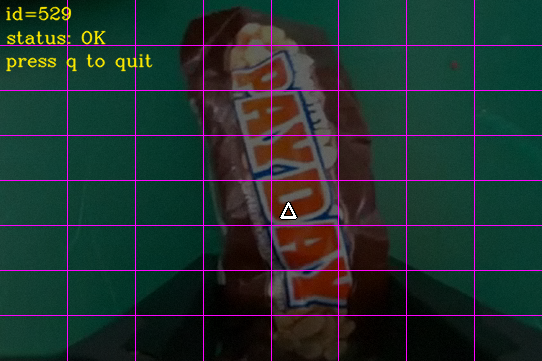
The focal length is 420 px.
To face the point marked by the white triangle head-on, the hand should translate 0.1 inches left and 1.1 inches up.
